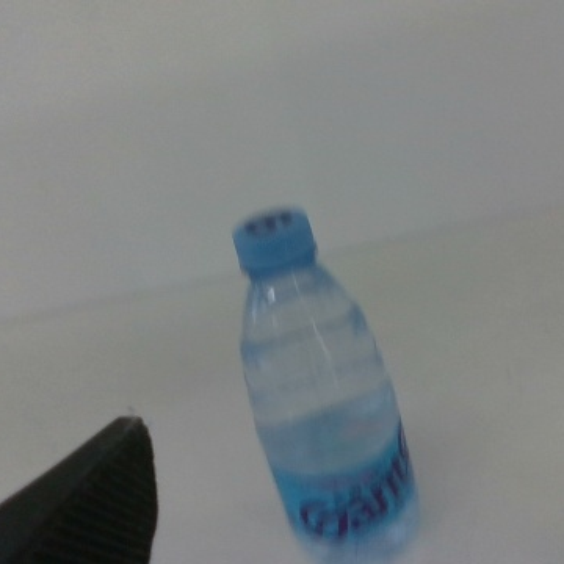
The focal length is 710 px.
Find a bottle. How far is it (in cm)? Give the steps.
Pixel: (323, 400)
Endpoints: (250, 399), (384, 366)
Span in the image = sqrt((384 - 250)**2 + (399 - 366)**2) = 138 px
Actual span ~ 6.0 cm
Distance from the camera = focal length * actual span / span in the image = 710 * 6.0 / 138 = 30.9 cm
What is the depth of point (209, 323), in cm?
58.7
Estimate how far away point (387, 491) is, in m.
0.313
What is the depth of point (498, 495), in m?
0.347
